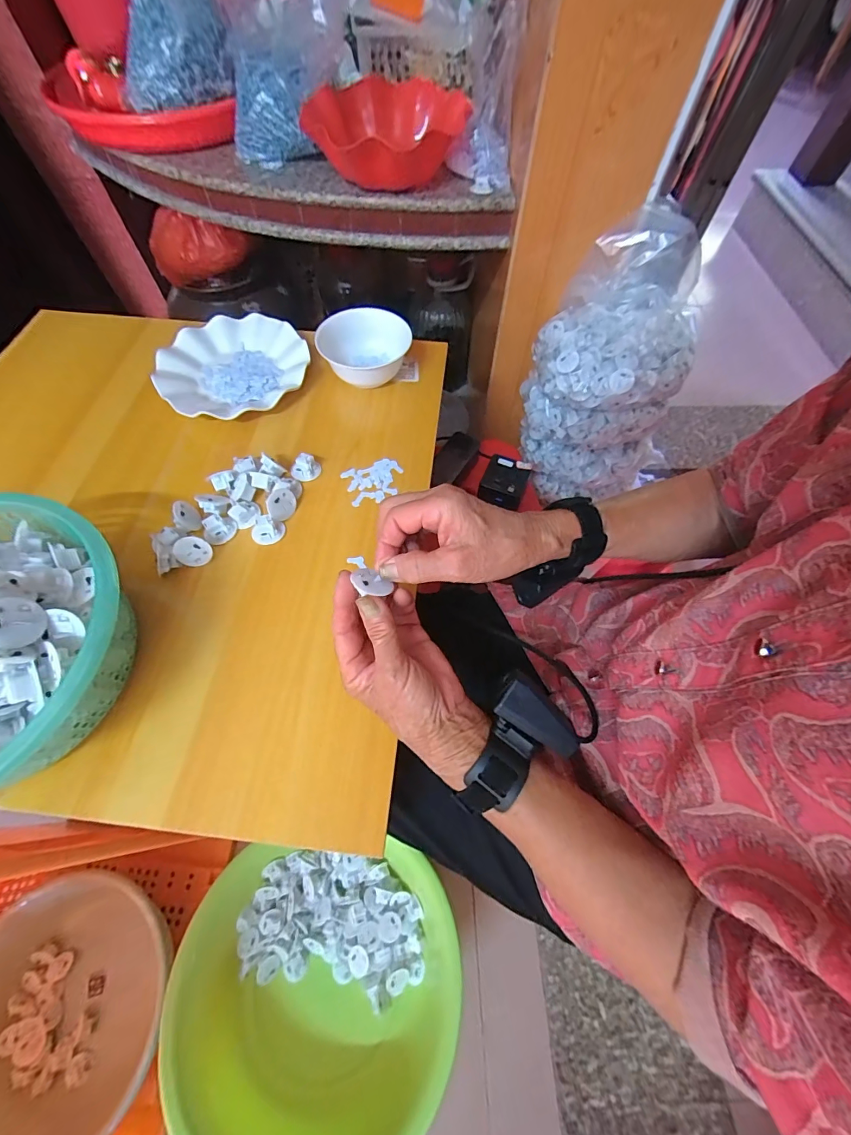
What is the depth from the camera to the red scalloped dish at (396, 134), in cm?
56.9
